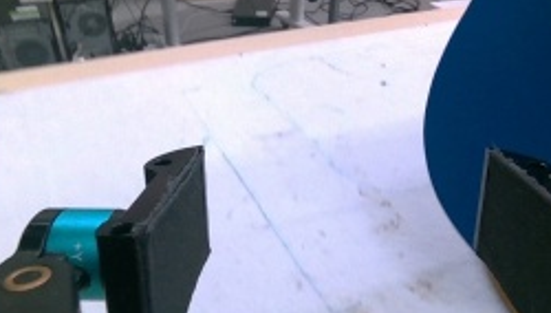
How far is the spot at (x=184, y=14) from the spot at (x=417, y=254)? Give it in cm. Answer: Roughly 228.8 cm.
How far does the camera sit from the spot at (x=104, y=25)? Give it in cm. Answer: Roughly 152.2 cm.
Guess how far the spot at (x=411, y=27) is from the lens. Give it in cm. Answer: Roughly 46.1 cm.
Need the farther of the spot at (x=139, y=148) and the spot at (x=184, y=14) from the camera. Answer: The spot at (x=184, y=14).
Of the spot at (x=417, y=254) and the spot at (x=76, y=27), which one is farther from the camera? Answer: The spot at (x=76, y=27).
How far are the spot at (x=371, y=250) and the spot at (x=104, y=25) from each other? Give it in cm. Answer: Roughly 149.6 cm.
